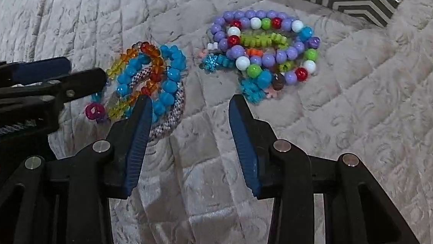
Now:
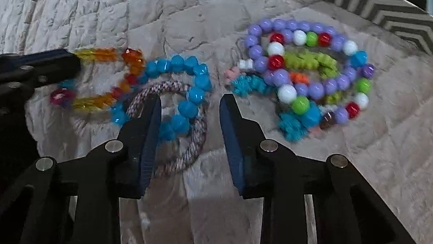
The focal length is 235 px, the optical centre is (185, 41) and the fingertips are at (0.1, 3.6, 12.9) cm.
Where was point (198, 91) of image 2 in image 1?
[174, 70]
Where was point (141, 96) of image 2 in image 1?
[134, 80]
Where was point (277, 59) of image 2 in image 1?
[234, 38]
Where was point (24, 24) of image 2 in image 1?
[32, 35]
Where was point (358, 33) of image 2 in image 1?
[309, 15]
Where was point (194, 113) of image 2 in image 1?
[174, 87]
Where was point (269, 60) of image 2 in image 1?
[228, 40]
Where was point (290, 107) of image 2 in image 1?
[246, 73]
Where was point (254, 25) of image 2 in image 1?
[219, 17]
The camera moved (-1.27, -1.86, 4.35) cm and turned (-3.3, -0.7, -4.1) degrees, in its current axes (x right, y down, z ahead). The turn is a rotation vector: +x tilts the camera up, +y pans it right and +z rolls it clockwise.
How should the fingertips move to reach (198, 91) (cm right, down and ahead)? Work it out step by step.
Same point in image 1: (174, 70)
Lens distortion: small
With the camera's turn undone = (174, 70) rotated by (3.3, 0.7, 4.1) degrees = (175, 56)
Shift in y = 56 - 91 = -35 px
Pixels from centre = 56 - 41 = 15 px
Depth = (focal length * move down - pixels from centre * move ahead) / shift = (235 * (-1.86) - 15 * 4.35) / (-35) = (-437.1 - 65.25) / (-35) = -502.35 / (-35) = 14.4 cm
Right of the camera = (x - centre x) * depth / focal length = (198 - 185) * 14.4 / 235 = 0.8 cm
Down from the camera = (y - centre y) * depth / focal length = (91 - 41) * 14.4 / 235 = 3.1 cm
Offset = (right, down, depth) - fingertips = (0.8, 3.1, 14.4) - (0.1, 3.6, 12.9) = (0.7, -0.5, 1.5) cm
Between the fingers? maybe
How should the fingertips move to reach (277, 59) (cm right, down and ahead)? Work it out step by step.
Same point in image 1: (234, 38)
Lens distortion: too large to triangulate
Estimated depth: about 12.0 cm
Right of the camera: about 5.0 cm
Down from the camera: about 0.9 cm
Offset = (right, down, depth) - fingertips = (5.0, 0.9, 12.0) - (0.1, 3.6, 12.9) = (4.9, -2.7, -0.9) cm
Between the fingers? no
